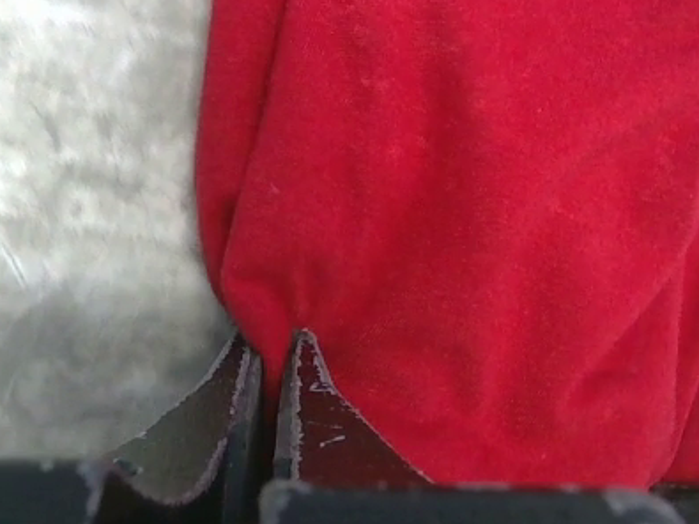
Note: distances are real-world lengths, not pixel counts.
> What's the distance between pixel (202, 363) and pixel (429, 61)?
Roughly 86mm
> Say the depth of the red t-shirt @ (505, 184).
Roughly 167mm
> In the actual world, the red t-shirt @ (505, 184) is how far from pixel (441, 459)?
Roughly 67mm
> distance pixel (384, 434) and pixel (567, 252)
Roughly 65mm
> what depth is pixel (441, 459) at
Roughly 166mm
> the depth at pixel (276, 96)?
Roughly 147mm
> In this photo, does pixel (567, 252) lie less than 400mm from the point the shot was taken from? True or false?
True
